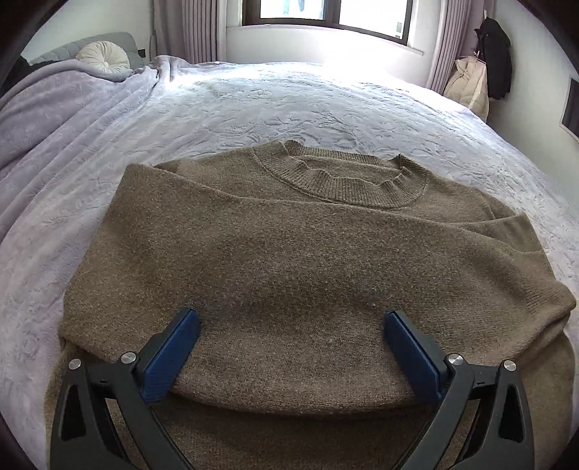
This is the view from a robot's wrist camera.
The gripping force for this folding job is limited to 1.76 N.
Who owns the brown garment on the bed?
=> The photo doesn't show who owns it, so I can't tell.
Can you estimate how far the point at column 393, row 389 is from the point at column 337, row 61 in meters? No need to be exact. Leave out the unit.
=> 1.81
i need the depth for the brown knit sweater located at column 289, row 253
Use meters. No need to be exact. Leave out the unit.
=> 0.12
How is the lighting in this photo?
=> Bright, soft indoor light
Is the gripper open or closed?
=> The gripper is open, with its two jaws spread apart.
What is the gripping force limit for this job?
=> The gripping force limit is 1.76 N.
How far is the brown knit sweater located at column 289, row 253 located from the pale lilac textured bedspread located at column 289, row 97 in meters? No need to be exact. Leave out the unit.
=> 0.37
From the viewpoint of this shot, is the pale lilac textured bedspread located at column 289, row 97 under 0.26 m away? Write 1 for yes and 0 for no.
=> 0
